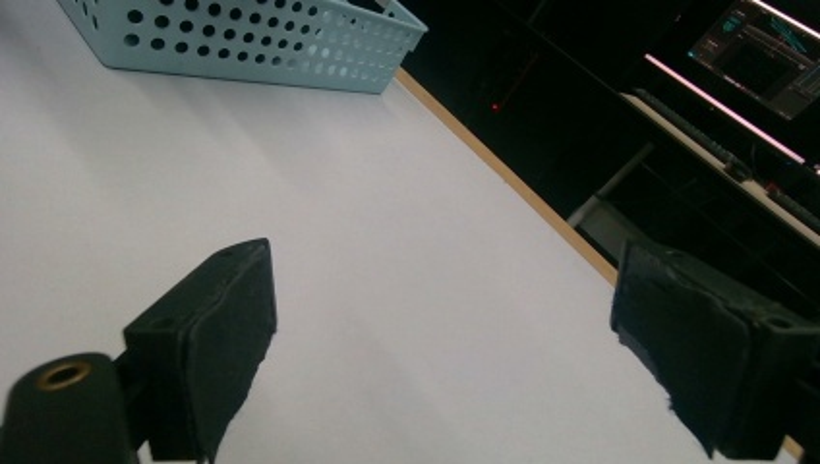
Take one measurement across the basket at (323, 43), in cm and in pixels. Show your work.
True size ≈ 27.1 cm
Edges: (91, 46), (414, 46)
Size in the image = 414 − 91 = 323 px
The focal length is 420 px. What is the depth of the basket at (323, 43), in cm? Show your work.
Distance = focal length × true size ÷ size in the image = 420 × 27.1 ÷ 323 = 35.2 cm
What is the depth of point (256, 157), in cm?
27.8
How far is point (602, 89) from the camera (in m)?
1.056
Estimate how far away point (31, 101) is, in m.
0.216
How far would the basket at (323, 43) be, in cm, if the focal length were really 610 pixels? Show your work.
Distance = focal length × true size ÷ size in the image = 610 × 27.1 ÷ 323 = 51.2 cm
